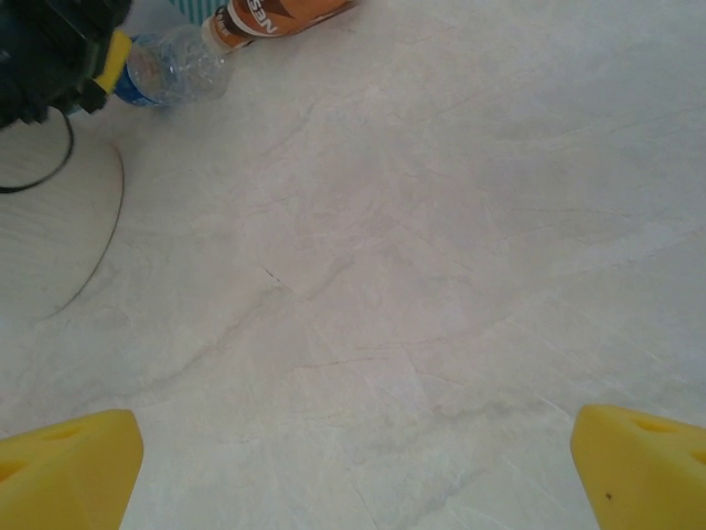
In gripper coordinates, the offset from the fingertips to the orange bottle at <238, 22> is 9.5 cm left, 9.7 cm up and 34.8 cm forward.
